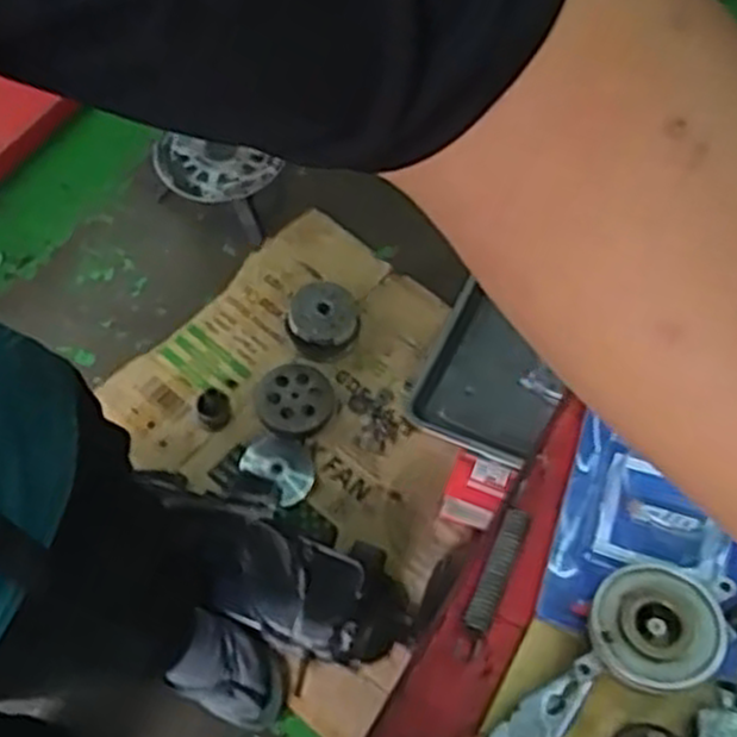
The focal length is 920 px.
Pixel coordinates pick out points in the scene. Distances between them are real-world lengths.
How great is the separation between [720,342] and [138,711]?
46.35 inches

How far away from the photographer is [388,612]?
1.294 meters

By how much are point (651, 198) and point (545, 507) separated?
1.548 feet

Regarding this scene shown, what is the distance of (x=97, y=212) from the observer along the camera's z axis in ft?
5.337

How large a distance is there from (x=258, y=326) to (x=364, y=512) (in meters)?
0.364

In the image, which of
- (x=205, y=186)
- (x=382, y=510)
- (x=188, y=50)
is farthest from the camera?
(x=205, y=186)

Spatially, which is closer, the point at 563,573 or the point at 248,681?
the point at 563,573

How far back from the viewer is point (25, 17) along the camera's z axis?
0.197 metres

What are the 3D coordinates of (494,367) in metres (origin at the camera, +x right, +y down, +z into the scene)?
(0.204, -0.002, 1.510)

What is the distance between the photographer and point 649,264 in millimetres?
202

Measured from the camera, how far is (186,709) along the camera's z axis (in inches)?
48.01

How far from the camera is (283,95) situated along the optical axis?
0.658ft

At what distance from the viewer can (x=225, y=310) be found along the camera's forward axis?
1.532 meters

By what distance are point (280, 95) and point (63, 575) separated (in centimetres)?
42.4

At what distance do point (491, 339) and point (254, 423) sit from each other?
16.23 inches

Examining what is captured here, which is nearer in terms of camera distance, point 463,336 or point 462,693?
point 462,693

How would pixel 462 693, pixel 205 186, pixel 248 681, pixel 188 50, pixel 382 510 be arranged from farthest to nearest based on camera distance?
pixel 205 186 → pixel 382 510 → pixel 248 681 → pixel 462 693 → pixel 188 50

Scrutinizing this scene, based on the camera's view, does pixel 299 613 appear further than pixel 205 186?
No

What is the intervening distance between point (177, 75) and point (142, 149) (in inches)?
61.21

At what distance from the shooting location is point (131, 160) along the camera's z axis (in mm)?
1669

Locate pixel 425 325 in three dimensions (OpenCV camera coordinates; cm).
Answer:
(9.5, -7.2, 155.6)

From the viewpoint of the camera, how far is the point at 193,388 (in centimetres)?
144.6

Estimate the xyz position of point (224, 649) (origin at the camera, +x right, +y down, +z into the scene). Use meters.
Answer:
(-0.189, 0.369, 1.209)
